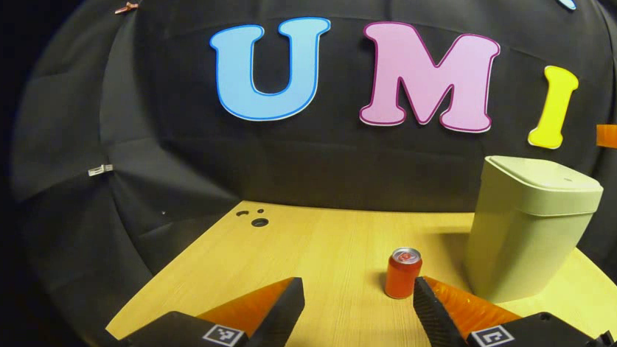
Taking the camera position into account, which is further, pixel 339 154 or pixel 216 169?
pixel 216 169

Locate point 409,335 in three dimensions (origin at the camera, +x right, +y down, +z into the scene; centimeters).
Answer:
(15.2, 31.6, 28.4)

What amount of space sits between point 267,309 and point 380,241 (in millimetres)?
529

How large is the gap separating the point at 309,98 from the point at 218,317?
0.570 metres

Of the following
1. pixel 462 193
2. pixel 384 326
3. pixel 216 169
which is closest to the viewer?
pixel 384 326

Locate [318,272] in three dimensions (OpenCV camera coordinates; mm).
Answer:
(14, 248, 484)

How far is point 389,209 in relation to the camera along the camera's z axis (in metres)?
0.672

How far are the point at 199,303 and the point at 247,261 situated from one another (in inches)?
6.99

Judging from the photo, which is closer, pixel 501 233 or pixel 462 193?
pixel 501 233

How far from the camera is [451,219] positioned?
0.637 m

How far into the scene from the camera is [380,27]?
45.3 centimetres

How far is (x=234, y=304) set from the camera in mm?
111

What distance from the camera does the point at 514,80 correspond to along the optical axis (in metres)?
0.378

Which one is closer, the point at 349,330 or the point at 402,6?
the point at 349,330

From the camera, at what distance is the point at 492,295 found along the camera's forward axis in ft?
0.953

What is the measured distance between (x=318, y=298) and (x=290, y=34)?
69.3cm

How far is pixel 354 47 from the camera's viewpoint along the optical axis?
1.634 feet

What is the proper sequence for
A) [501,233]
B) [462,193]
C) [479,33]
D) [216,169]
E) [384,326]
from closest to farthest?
[501,233] → [384,326] → [479,33] → [462,193] → [216,169]

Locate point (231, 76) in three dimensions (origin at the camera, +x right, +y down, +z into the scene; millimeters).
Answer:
(-227, -301, 590)

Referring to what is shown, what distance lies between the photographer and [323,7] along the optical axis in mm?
466

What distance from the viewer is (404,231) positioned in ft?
1.991

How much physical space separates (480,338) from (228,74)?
2.381 ft

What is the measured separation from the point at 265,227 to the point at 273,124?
1.109 ft
